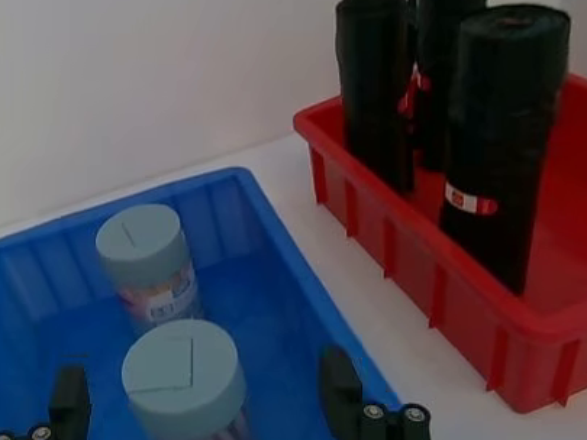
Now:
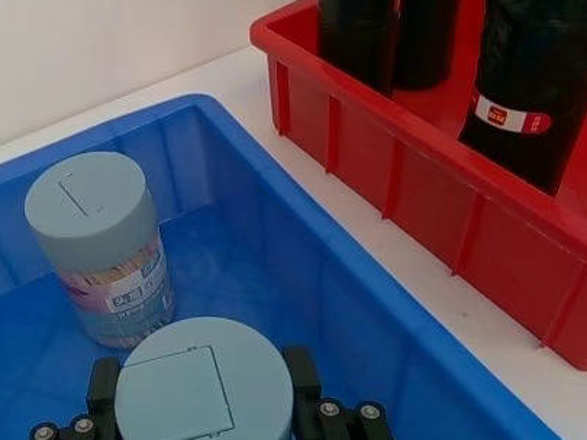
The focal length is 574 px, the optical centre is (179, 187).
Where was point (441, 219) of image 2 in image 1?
[421, 280]
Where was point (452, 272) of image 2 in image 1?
[430, 325]
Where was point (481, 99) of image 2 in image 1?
[447, 184]
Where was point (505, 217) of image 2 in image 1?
[456, 279]
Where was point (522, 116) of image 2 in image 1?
[474, 200]
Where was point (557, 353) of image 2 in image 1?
[501, 397]
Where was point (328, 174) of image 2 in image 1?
[349, 237]
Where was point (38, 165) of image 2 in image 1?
[113, 211]
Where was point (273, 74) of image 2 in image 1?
[311, 155]
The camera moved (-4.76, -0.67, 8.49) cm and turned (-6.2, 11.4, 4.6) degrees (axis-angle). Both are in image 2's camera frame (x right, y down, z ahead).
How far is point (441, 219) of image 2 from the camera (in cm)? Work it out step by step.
Same point in image 1: (421, 280)
Lens distortion: small
Corrected for the turn = (421, 280) rotated by (6.2, -11.4, -4.6) degrees = (297, 199)
Shift in x = 297 - 441 = -144 px
Pixels from centre = 297 - 179 = 118 px
Depth = (focal length * move right - pixels from centre * move ahead) / shift = (574 * (-4.76) - 118 * 8.49) / (-144) = (-2732.24 - 1001.82) / (-144) = -3734.06 / (-144) = 25.9 cm
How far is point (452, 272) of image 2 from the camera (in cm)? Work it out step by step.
Same point in image 1: (430, 325)
Lens distortion: small
Corrected for the turn = (430, 325) rotated by (6.2, -11.4, -4.6) degrees = (307, 240)
Shift in x = 307 - 452 = -145 px
Pixels from centre = 307 - 179 = 128 px
Depth = (focal length * move right - pixels from centre * move ahead) / shift = (574 * (-4.76) - 128 * 8.49) / (-145) = (-2732.24 - 1086.72) / (-145) = -3818.96 / (-145) = 26.3 cm
